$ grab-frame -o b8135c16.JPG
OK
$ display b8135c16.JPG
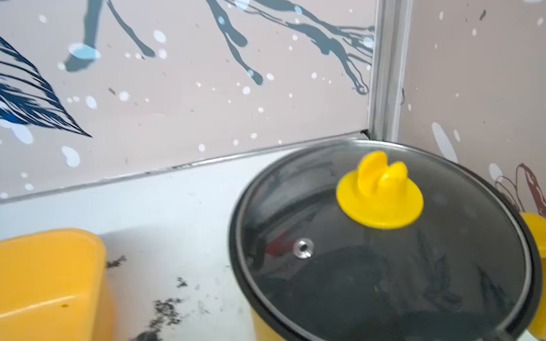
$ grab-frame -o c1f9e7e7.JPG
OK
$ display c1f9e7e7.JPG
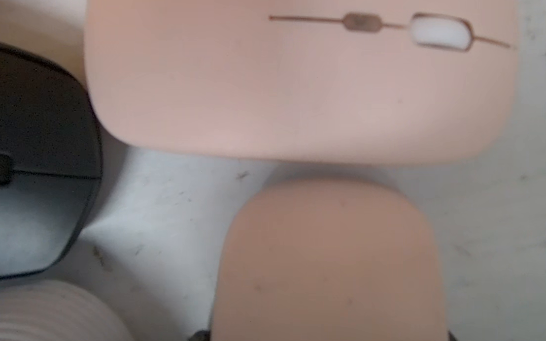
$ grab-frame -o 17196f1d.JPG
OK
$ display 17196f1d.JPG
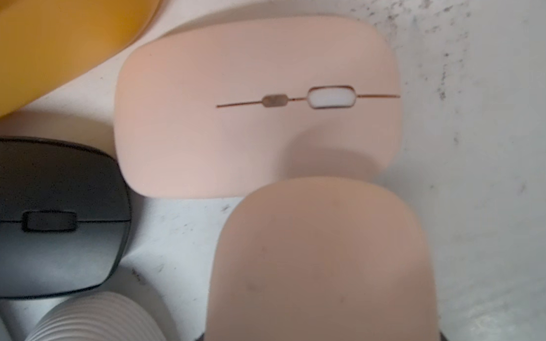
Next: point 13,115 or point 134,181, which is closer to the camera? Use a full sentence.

Measured from the camera, the closer of point 13,115 and point 134,181 is point 134,181.

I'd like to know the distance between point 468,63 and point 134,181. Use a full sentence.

Measured point to point, point 468,63 and point 134,181 are 13.0 cm apart.

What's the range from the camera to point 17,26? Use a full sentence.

Relative to the camera, point 17,26 sits at a depth of 10.9 cm.

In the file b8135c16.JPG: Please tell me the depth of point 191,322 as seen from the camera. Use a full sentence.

The picture puts point 191,322 at a depth of 29.2 cm.

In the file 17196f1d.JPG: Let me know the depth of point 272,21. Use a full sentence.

Point 272,21 appears at a camera distance of 11.2 cm.

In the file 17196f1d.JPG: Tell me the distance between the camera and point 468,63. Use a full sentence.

The camera sees point 468,63 at a depth of 11.2 cm.

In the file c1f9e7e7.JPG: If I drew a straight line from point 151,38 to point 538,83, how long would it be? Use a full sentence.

A straight line from point 151,38 to point 538,83 would be 10.3 cm long.

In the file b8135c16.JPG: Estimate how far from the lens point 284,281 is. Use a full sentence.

Relative to the camera, point 284,281 sits at a depth of 16.0 cm.

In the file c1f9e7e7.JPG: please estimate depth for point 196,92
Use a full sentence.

Point 196,92 sits 7.7 cm from the camera.

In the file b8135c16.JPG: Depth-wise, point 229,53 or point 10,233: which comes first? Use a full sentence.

Depth-wise, of point 229,53 and point 10,233, the nearer is point 10,233.

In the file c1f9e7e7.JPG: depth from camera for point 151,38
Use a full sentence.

From the lens, point 151,38 is about 7.9 cm away.

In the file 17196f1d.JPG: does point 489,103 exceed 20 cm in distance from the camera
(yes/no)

No

